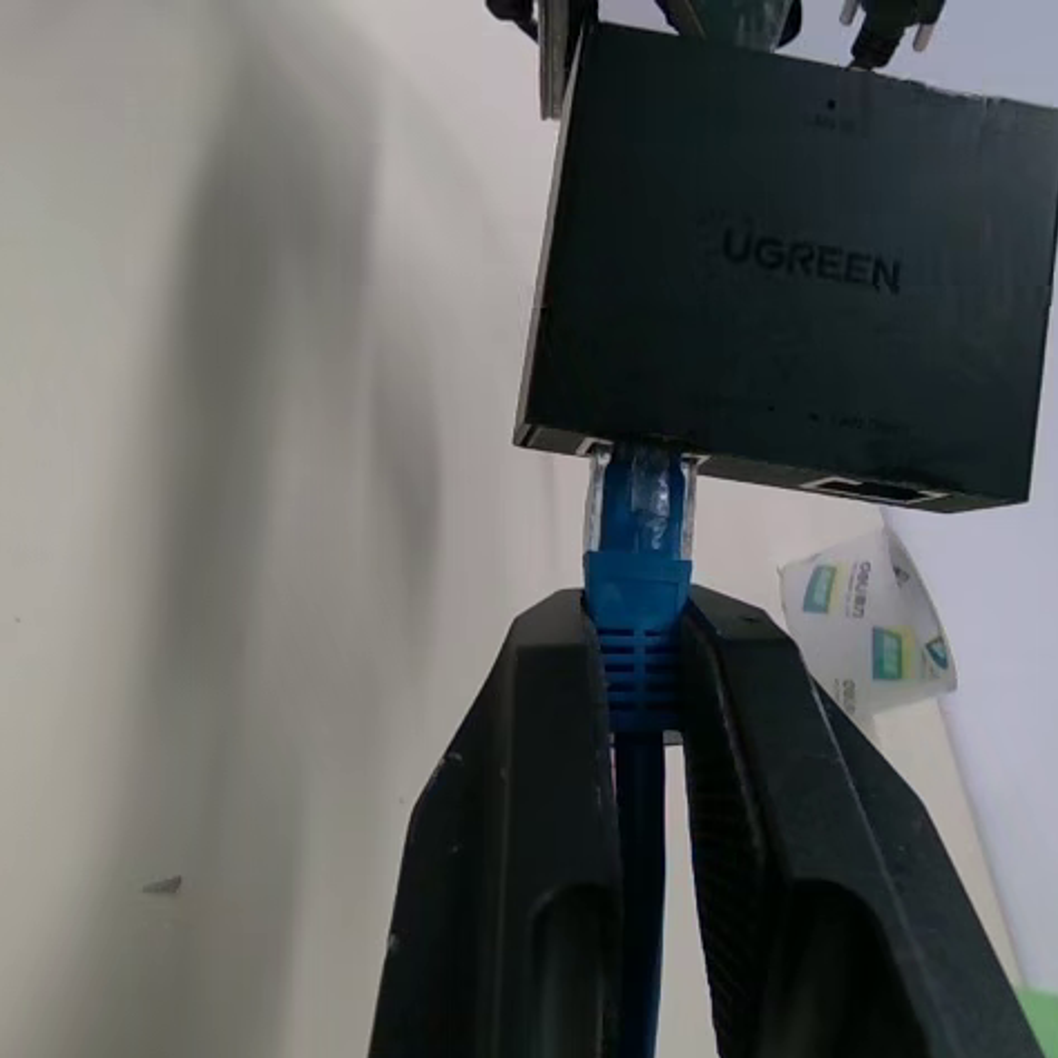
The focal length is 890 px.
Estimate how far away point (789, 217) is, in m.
0.094
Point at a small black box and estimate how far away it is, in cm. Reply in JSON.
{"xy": [800, 273], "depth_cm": 9.4}
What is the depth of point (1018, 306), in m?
0.095
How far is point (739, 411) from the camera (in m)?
0.092
